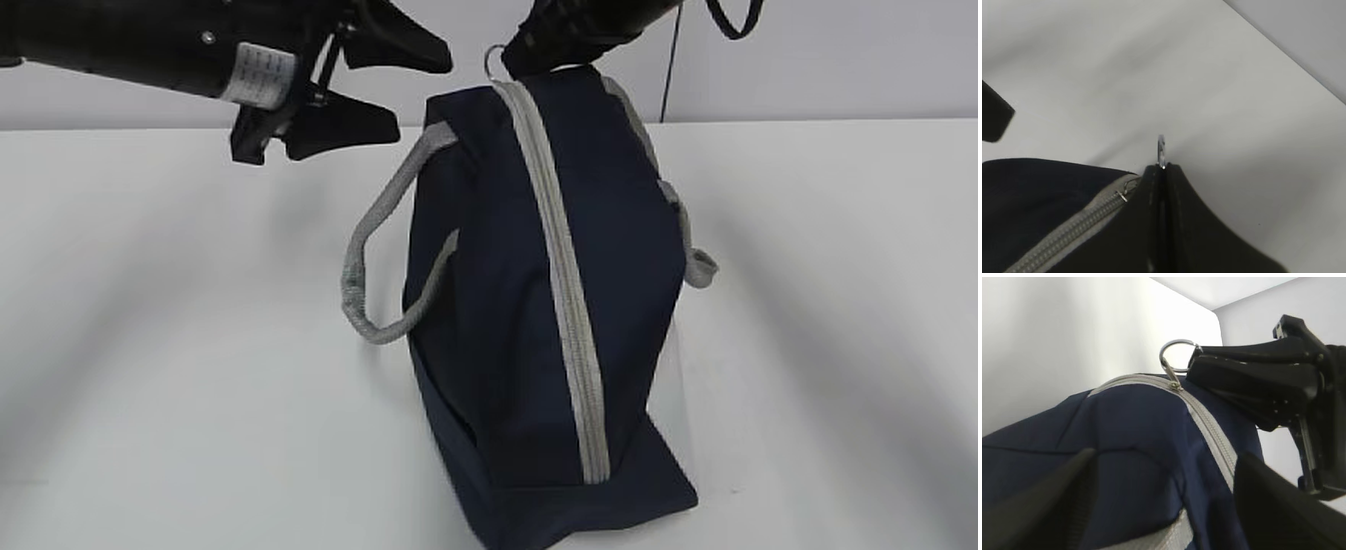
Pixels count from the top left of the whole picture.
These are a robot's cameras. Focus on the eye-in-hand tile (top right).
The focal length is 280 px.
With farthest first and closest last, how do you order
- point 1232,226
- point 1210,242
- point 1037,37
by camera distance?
point 1037,37
point 1232,226
point 1210,242

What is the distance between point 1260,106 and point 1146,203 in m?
0.292

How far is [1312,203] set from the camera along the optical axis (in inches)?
11.36

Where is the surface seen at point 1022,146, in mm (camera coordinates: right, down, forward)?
(-183, 26, 360)

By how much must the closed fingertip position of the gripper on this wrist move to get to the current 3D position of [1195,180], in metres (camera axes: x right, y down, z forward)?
(0.036, 0.036, 0.191)

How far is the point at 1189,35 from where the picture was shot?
407mm

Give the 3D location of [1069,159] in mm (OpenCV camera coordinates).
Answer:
(-118, 42, 346)

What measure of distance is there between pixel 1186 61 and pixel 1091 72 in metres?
0.136

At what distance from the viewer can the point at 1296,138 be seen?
1.059 feet

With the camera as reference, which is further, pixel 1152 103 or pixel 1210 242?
pixel 1152 103

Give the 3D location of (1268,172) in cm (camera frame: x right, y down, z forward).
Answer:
(11.3, 5.1, 30.6)

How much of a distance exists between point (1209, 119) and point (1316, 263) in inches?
7.19

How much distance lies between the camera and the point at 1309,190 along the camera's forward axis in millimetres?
295

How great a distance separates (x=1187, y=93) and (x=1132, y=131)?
89 millimetres

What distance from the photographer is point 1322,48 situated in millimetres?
334

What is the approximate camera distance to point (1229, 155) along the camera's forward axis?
1.047 ft

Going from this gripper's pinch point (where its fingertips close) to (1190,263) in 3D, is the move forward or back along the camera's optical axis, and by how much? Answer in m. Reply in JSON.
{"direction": "back", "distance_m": 0.064}

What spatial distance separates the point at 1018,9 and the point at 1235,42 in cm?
36.3

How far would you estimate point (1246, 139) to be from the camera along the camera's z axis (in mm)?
327

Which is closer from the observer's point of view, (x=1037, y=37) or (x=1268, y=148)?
(x=1268, y=148)

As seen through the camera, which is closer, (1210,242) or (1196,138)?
(1210,242)

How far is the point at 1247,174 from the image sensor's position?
1.009 ft

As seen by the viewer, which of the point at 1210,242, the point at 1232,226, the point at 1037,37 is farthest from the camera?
the point at 1037,37

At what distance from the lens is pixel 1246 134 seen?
0.331m

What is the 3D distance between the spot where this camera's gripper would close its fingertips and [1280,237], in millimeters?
212

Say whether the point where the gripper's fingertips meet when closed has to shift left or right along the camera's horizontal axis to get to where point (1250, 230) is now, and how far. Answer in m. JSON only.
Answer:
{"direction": "right", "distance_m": 0.087}
